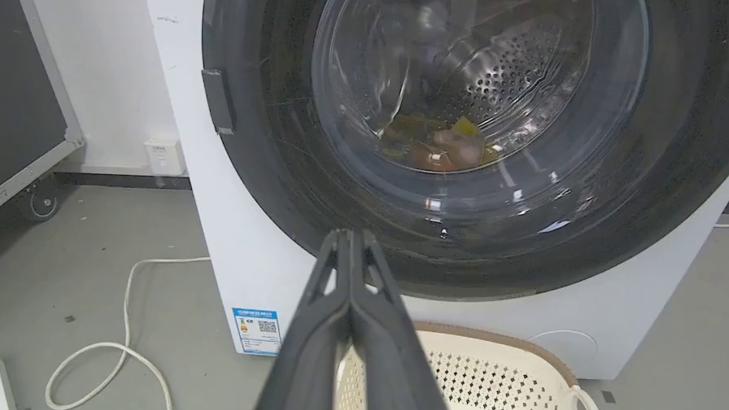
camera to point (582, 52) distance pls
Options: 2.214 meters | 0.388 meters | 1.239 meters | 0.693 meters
0.388 meters
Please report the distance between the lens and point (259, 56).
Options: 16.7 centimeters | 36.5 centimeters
36.5 centimeters
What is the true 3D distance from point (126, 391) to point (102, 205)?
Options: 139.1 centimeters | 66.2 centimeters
66.2 centimeters
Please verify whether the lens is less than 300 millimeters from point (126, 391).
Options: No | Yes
No
